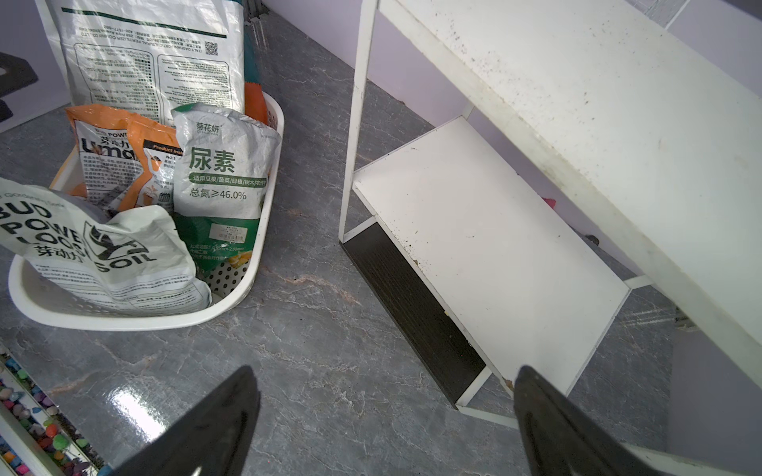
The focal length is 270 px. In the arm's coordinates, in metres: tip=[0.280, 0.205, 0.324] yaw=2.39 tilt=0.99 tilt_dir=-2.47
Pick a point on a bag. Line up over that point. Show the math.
Bag: at (228, 146)
Spot straight below the gripper: (336, 388)
Error right in the picture: about -0.149 m
Error up in the picture: about 0.221 m
Picture right, in the arm's axes = (cos(yaw), sin(yaw)) = (cos(2.39), sin(2.39)) = (-0.731, 0.683)
Picture up, in the arm's axes = (-sin(yaw), cos(yaw)) = (-0.683, -0.731)
Move = error right * picture right + error up * picture up = -0.149 * (-0.731, 0.683) + 0.221 * (-0.683, -0.731) = (-0.042, -0.263) m
Target = tip + move = (0.280, 0.205) + (-0.042, -0.263) = (0.238, -0.058) m
Length of the move = sqrt((-0.042)^2 + (-0.263)^2) = 0.266 m
Lined up before the move (within 0.02 m)? 0.266 >= 0.02, so no
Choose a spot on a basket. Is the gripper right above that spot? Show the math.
Basket: at (88, 318)
Spot straight below the gripper: (336, 388)
Error right in the picture: about -0.258 m
Error up in the picture: about 0.055 m
Picture right, in the arm's axes = (cos(yaw), sin(yaw)) = (cos(2.39), sin(2.39)) = (-0.731, 0.683)
Picture up, in the arm's axes = (-sin(yaw), cos(yaw)) = (-0.683, -0.731)
Move = error right * picture right + error up * picture up = -0.258 * (-0.731, 0.683) + 0.055 * (-0.683, -0.731) = (0.151, -0.216) m
Target = tip + move = (0.280, 0.205) + (0.151, -0.216) = (0.431, -0.011) m
Length of the move = sqrt(0.151^2 + (-0.216)^2) = 0.264 m
Lined up (within 0.02 m)? 0.264 >= 0.02, so no
